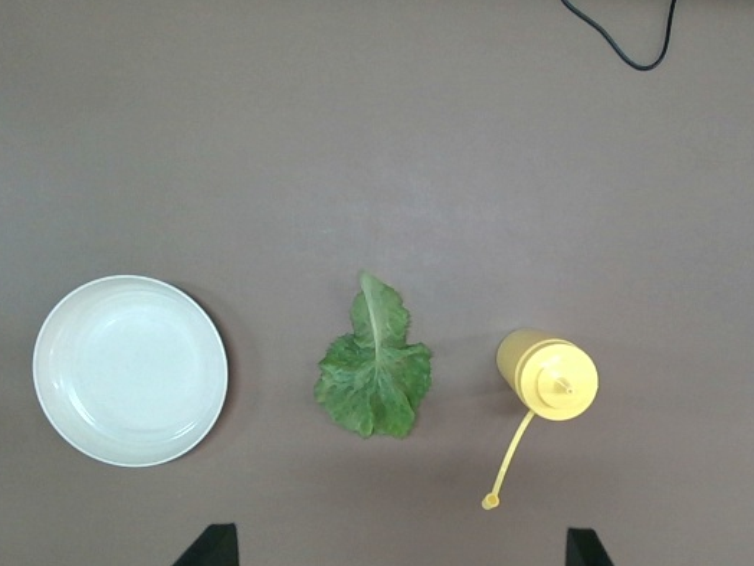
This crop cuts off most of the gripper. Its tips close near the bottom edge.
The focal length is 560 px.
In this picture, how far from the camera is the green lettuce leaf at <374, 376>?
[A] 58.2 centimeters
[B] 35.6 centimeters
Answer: [A]
